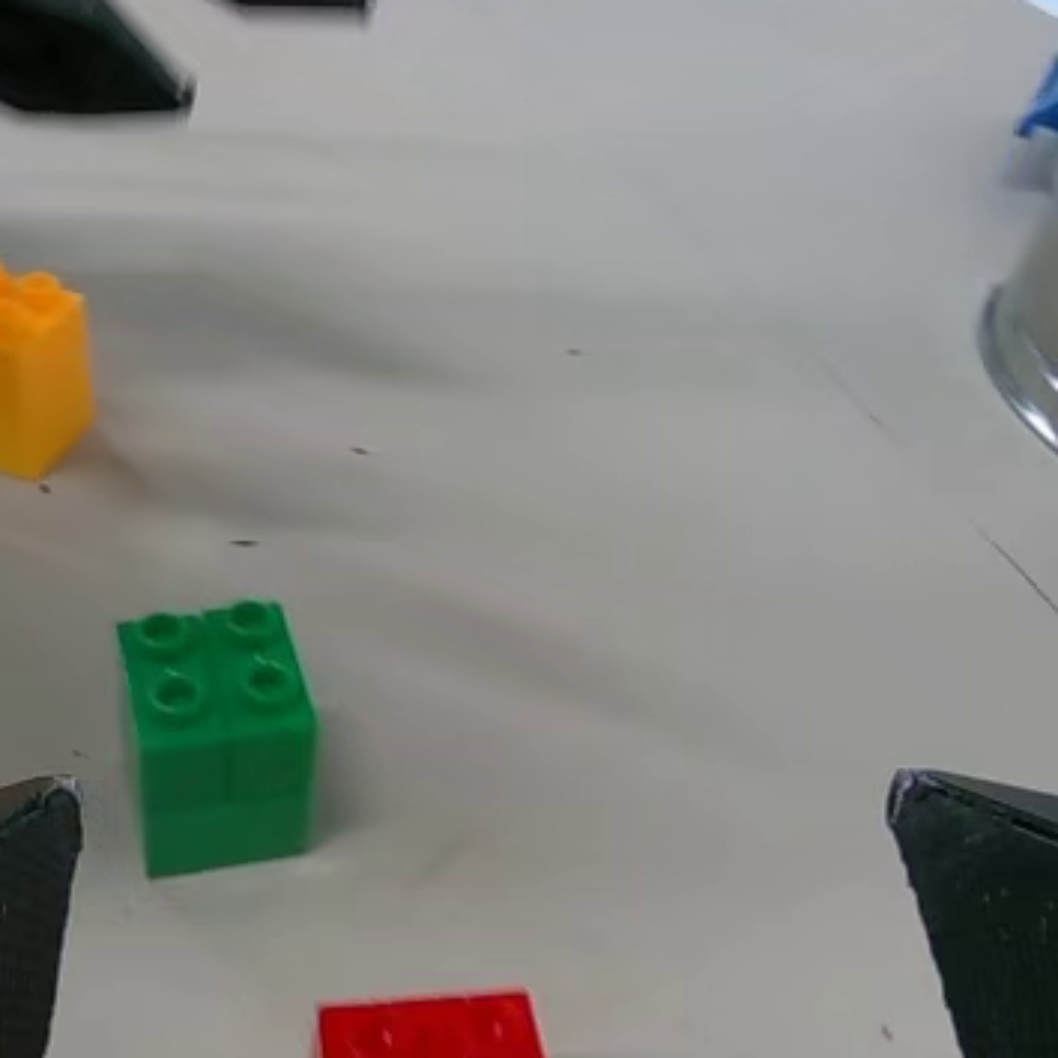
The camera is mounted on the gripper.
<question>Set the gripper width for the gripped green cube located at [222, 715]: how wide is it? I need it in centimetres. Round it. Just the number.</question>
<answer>3</answer>
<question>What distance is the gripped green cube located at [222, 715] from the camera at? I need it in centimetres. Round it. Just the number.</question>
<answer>20</answer>
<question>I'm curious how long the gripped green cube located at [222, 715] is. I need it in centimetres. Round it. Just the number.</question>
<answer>4</answer>
